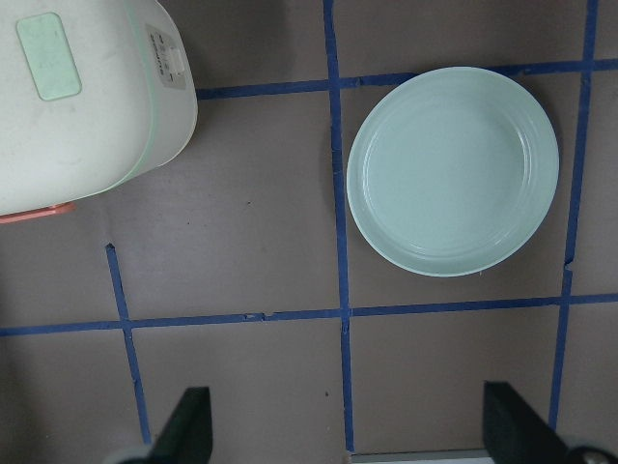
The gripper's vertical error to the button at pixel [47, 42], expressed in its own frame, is 155 millimeters up.
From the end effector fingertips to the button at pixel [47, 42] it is 242 millimeters.
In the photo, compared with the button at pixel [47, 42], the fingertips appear lower.
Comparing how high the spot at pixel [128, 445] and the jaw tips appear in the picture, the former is lower.
